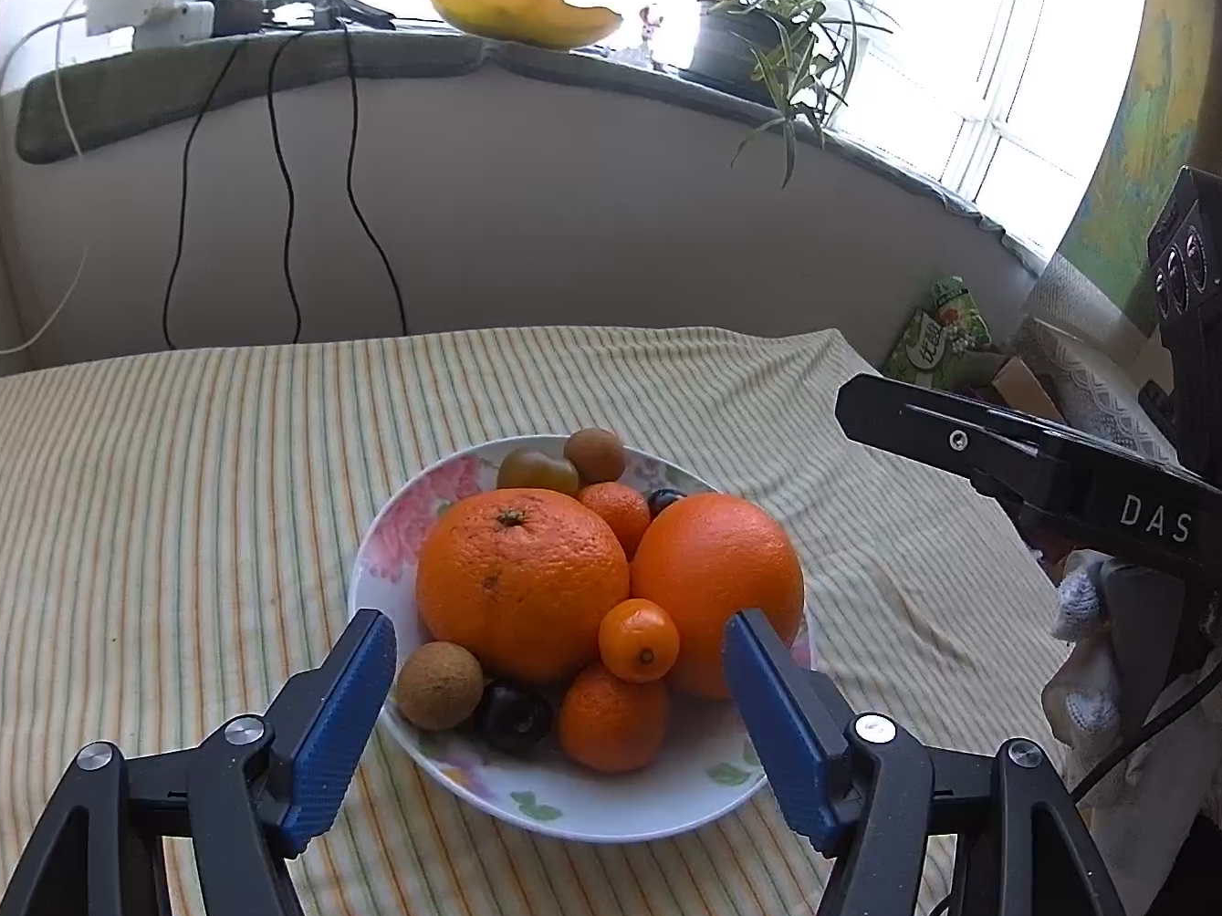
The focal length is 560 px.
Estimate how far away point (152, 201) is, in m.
0.330
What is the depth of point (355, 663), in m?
0.093
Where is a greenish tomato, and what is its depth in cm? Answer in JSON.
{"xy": [537, 469], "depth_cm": 22.4}
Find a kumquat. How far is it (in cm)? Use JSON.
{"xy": [639, 640], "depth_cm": 15.3}
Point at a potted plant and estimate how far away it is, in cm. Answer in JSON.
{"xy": [770, 36], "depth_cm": 38.2}
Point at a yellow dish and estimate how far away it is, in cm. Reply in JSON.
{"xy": [526, 10], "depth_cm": 34.4}
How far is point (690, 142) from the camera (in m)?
0.470
